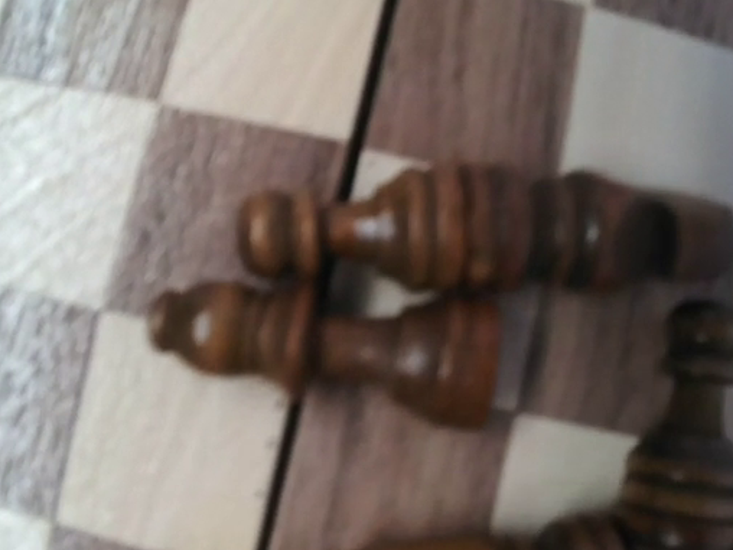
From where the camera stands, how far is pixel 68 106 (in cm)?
10.1

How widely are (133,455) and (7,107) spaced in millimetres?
54

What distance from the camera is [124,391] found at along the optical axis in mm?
96

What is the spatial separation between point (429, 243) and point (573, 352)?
3.0cm

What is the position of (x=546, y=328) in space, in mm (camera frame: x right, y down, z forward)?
(25, 7, 100)

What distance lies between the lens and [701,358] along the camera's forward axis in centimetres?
8.6

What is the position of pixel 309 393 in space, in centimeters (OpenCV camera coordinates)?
(-0.8, 1.6, 9.8)

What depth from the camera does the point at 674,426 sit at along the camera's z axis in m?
0.086

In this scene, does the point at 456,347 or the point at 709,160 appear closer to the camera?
the point at 456,347

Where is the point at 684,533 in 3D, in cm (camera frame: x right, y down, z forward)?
(3.7, 3.0, 7.9)

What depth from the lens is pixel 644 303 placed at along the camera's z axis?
101 mm

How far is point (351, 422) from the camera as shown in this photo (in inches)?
3.83

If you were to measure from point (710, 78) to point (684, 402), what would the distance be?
0.051 metres

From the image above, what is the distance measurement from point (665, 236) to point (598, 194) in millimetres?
10

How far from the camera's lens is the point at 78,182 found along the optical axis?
0.326 feet

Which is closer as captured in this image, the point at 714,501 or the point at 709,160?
the point at 714,501

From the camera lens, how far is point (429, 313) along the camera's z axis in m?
0.087

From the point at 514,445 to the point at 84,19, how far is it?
3.44 inches

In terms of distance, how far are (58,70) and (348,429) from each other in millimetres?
67

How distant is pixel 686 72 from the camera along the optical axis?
0.106 meters
